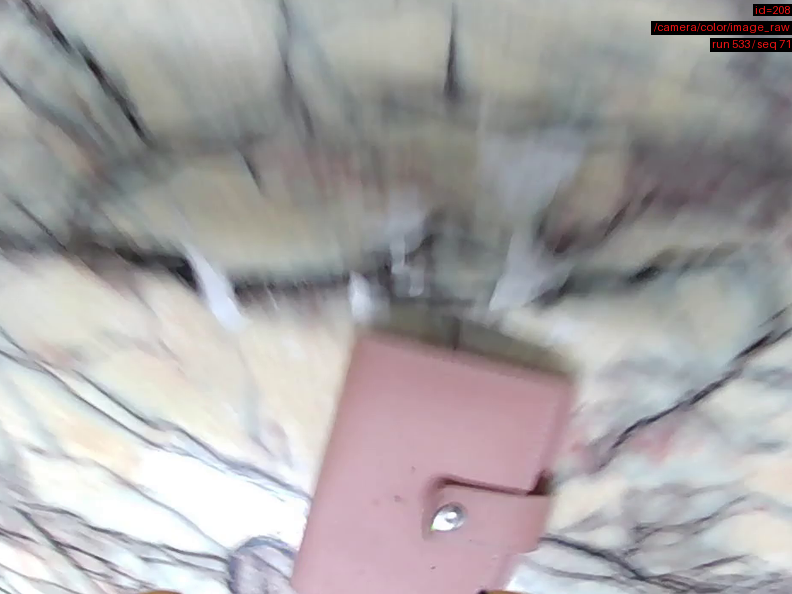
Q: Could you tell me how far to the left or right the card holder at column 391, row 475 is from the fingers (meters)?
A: right by 0.017 m
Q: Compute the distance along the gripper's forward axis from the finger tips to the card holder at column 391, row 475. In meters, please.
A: 0.090 m
